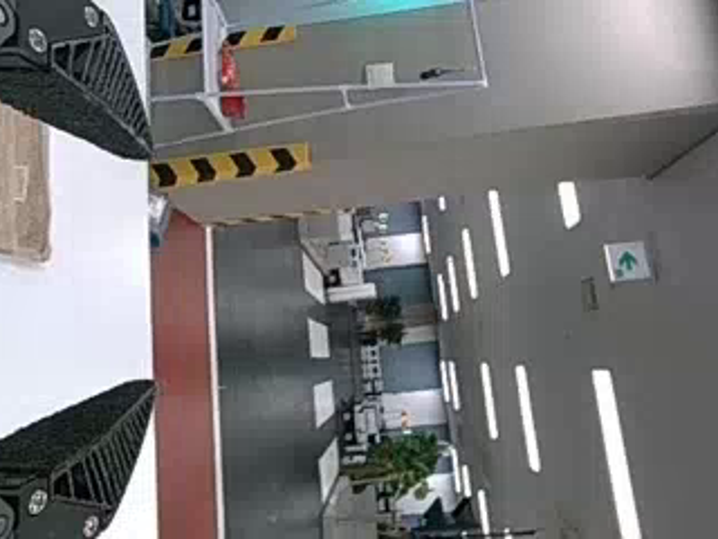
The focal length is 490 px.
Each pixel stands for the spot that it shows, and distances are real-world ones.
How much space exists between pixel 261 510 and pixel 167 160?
9.008 ft

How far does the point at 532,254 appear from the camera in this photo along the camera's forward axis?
5.297 meters

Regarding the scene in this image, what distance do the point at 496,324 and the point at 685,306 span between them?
477.4cm

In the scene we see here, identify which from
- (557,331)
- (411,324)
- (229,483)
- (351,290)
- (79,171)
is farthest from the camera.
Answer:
(411,324)

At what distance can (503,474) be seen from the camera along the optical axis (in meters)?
7.972

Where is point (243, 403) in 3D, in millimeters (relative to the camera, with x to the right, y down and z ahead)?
(-847, 978, 3535)

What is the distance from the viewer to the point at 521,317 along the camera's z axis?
5975mm

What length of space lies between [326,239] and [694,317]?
505.3 centimetres

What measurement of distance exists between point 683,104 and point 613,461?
9.036 feet

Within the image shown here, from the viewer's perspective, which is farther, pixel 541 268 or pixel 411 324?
pixel 411 324

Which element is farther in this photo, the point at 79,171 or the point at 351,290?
the point at 351,290

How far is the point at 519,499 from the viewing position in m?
7.095

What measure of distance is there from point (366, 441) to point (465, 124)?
25.977 ft

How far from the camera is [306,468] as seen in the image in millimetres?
5444

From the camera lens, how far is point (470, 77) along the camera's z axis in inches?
85.90

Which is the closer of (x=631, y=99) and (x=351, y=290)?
(x=631, y=99)

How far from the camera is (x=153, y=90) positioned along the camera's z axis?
2.281m

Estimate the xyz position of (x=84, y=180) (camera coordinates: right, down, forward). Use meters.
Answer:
(-0.265, -0.085, 0.458)

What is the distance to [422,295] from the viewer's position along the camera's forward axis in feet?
42.676

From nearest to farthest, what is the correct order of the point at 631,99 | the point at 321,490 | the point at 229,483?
the point at 631,99, the point at 229,483, the point at 321,490

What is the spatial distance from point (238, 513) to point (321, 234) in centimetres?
440.7

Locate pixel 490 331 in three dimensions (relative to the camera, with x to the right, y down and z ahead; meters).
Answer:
(2.113, 0.999, 7.949)

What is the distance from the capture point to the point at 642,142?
93.71 inches
